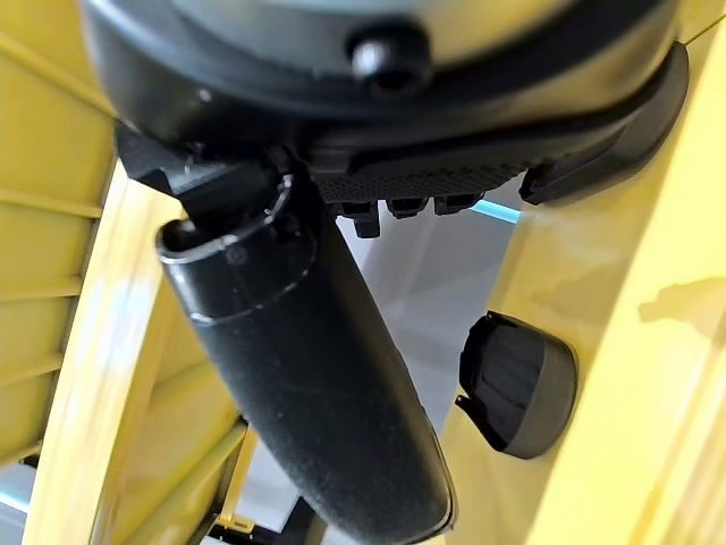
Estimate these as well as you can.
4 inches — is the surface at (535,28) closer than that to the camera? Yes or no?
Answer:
Yes.
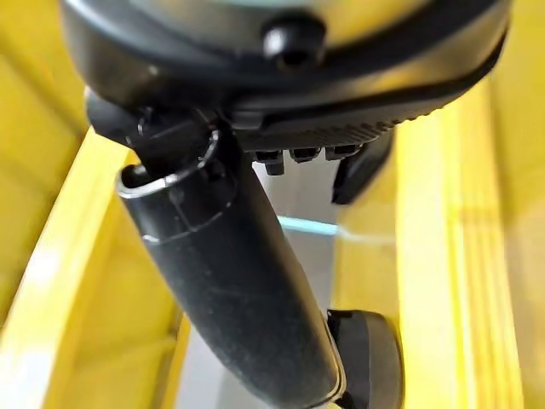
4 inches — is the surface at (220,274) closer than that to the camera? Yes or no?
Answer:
Yes.
